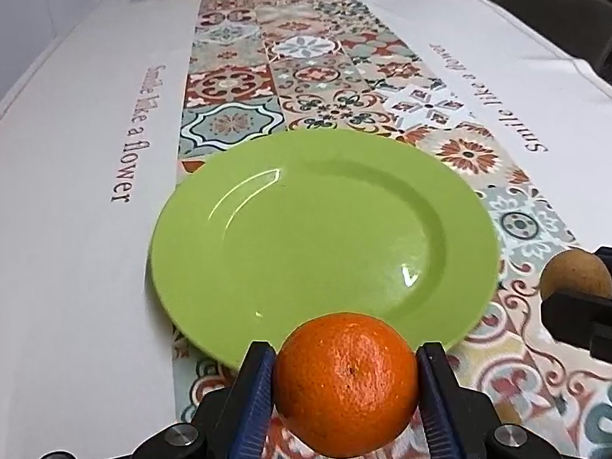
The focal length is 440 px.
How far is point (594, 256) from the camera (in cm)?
13.8
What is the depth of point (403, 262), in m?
0.275
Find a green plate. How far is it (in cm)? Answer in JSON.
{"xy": [288, 229], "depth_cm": 29.2}
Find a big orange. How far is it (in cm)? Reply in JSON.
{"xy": [344, 383], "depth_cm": 9.6}
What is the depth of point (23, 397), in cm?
19.5
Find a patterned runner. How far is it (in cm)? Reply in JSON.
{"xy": [280, 55], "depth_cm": 51.4}
